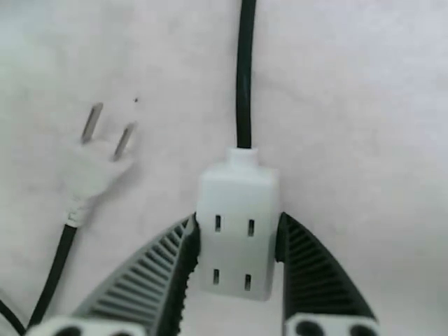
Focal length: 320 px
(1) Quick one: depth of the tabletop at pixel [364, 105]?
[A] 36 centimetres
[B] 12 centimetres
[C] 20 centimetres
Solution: B
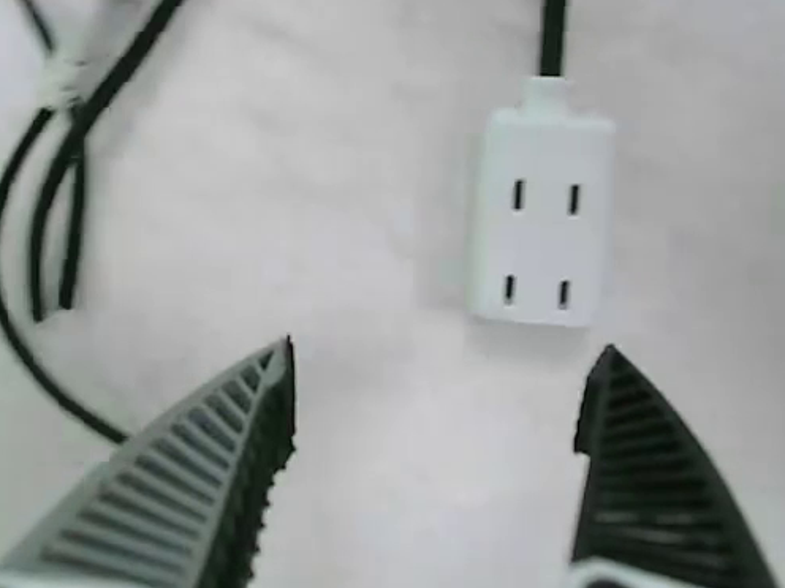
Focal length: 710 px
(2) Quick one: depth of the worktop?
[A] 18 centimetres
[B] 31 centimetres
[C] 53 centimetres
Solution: A
